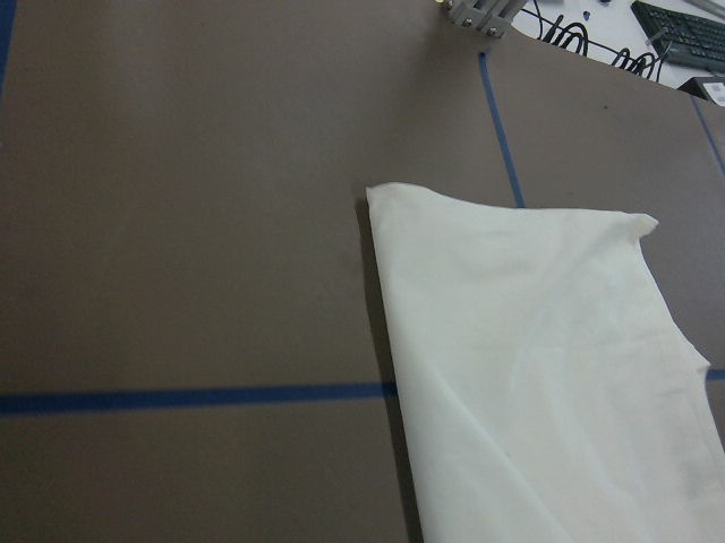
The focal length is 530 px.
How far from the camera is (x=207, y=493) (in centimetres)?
26.4

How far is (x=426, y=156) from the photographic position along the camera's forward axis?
17.30 inches

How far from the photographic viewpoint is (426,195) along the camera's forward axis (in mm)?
416

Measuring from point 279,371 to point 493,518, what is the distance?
0.163 metres

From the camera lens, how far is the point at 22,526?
0.226m

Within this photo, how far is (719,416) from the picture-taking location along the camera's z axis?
479 millimetres

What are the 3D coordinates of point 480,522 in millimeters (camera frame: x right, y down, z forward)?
(72, 153, 324)

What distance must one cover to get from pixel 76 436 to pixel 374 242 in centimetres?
21.4

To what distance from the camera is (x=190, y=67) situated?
0.368 metres

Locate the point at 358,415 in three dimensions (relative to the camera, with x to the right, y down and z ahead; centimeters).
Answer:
(-0.3, 8.5, 31.7)

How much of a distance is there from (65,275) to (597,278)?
1.376ft

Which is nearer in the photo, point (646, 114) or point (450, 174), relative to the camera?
point (450, 174)

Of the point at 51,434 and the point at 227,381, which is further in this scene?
the point at 227,381

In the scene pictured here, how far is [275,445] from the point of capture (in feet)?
0.947

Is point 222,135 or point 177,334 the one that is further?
point 222,135

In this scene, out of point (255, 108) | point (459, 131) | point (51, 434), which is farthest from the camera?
point (459, 131)

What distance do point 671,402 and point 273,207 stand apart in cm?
37.3

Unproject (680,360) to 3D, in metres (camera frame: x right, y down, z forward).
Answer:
(0.291, 0.079, 0.482)

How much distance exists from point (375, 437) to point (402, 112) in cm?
27.2

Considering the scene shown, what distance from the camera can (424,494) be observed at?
31.5 cm

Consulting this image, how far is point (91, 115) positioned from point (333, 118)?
170 millimetres

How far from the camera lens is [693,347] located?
1.645 feet

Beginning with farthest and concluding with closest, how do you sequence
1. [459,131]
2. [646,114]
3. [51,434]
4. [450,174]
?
1. [646,114]
2. [459,131]
3. [450,174]
4. [51,434]
